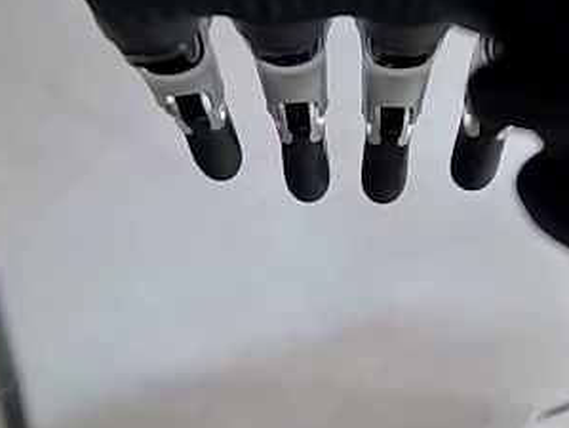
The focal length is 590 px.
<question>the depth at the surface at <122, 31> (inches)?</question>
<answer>The surface at <122, 31> appears at a camera distance of 3.6 in.</answer>
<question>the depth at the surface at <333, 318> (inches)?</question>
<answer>The surface at <333, 318> appears at a camera distance of 28.3 in.</answer>
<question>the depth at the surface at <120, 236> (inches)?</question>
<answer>The surface at <120, 236> appears at a camera distance of 33.1 in.</answer>
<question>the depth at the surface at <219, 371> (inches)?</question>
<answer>The surface at <219, 371> appears at a camera distance of 29.8 in.</answer>
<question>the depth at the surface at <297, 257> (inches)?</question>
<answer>The surface at <297, 257> appears at a camera distance of 29.6 in.</answer>
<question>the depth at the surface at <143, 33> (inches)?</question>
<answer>The surface at <143, 33> appears at a camera distance of 3.5 in.</answer>
